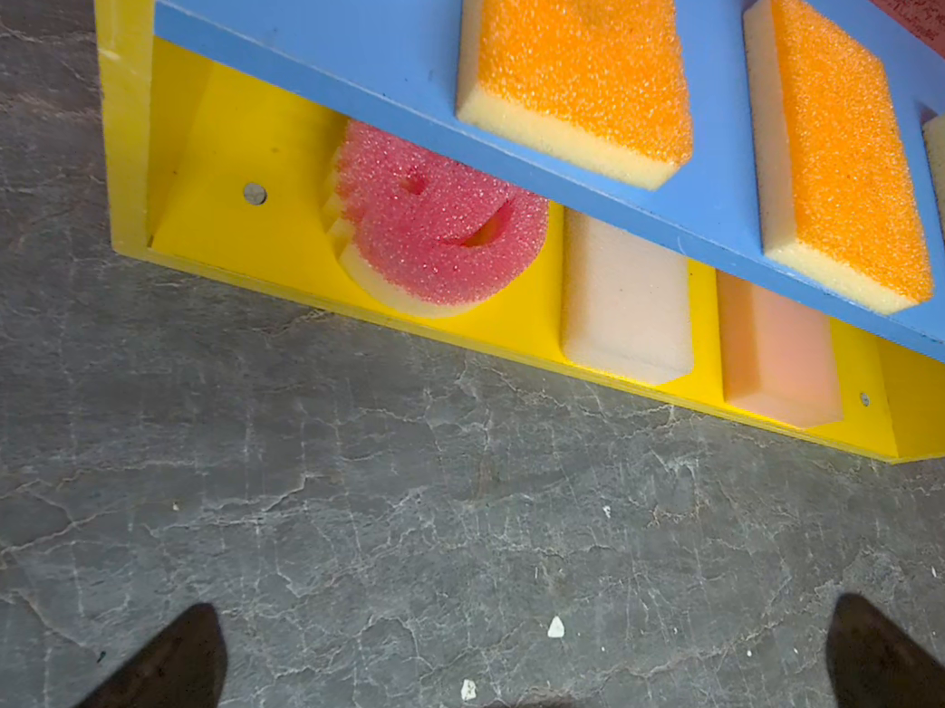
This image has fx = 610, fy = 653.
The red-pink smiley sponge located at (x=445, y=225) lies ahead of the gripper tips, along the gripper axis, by 19cm.
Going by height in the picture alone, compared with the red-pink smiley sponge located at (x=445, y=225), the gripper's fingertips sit lower.
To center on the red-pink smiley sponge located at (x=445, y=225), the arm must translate left.
